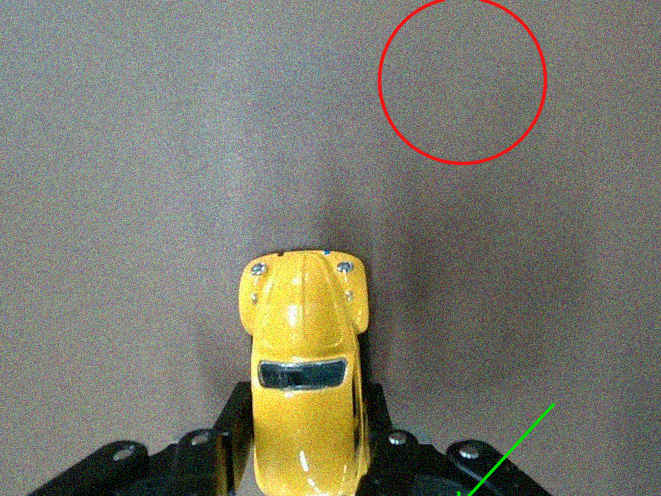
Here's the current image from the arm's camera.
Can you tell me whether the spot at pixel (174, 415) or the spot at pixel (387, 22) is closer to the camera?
The spot at pixel (387, 22).

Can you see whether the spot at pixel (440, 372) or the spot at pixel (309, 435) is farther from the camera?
The spot at pixel (440, 372) is further.

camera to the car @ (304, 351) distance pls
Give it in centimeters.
I'd estimate 13.2 cm.

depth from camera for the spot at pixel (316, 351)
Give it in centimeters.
About 13.2 cm from the camera.

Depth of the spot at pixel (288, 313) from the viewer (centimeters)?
I'd say 13.5 cm.

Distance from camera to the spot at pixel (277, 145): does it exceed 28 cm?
No

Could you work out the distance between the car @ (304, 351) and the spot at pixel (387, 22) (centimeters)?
Close to 11.8 cm.

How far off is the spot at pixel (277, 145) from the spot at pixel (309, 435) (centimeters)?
I'd say 10.2 cm.

